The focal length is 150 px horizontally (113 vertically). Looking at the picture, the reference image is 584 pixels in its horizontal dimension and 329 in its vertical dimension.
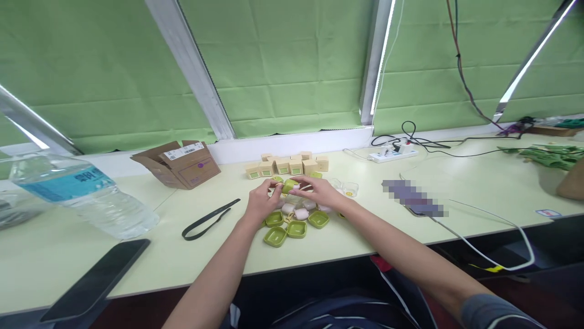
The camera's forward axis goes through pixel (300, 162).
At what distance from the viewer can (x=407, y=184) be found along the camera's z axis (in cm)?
43.1

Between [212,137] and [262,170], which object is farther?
[212,137]

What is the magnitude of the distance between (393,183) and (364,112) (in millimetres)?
544

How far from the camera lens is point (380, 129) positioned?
0.777 m

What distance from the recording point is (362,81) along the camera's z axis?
72.1 cm

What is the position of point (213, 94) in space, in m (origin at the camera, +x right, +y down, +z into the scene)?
(-0.375, -0.390, 0.632)

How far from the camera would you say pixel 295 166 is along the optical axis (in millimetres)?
588

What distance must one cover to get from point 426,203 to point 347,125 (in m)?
0.619

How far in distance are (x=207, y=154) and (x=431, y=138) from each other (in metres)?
1.170

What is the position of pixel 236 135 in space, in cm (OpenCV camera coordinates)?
(-35.1, -19.9, 80.0)

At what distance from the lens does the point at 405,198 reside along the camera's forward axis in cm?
43.1

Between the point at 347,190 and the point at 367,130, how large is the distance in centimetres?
51.1

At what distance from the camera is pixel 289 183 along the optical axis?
37.0 cm

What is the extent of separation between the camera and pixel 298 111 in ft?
2.569

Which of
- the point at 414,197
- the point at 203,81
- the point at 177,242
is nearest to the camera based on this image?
the point at 177,242

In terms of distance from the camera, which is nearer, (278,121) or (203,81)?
(203,81)

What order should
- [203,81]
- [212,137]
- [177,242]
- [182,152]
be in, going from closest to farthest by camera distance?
1. [177,242]
2. [182,152]
3. [203,81]
4. [212,137]

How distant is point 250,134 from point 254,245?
69.3 cm

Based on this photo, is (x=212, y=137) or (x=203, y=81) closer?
(x=203, y=81)

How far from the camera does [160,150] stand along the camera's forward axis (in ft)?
1.856

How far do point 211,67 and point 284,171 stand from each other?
638 mm

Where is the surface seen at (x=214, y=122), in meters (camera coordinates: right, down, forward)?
(-0.404, -0.255, 0.691)

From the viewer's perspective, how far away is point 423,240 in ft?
1.038
